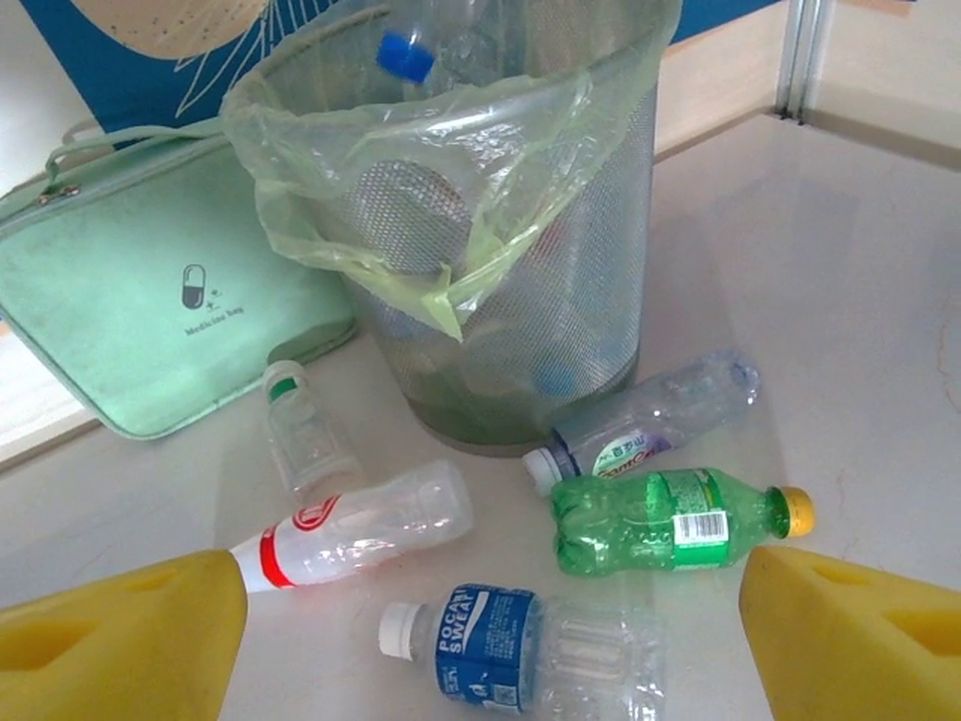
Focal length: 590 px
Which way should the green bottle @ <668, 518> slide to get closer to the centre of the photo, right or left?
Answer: left
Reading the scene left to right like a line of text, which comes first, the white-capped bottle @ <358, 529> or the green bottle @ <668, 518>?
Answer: the white-capped bottle
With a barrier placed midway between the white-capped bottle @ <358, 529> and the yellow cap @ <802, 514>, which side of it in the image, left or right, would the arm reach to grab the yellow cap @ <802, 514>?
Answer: right
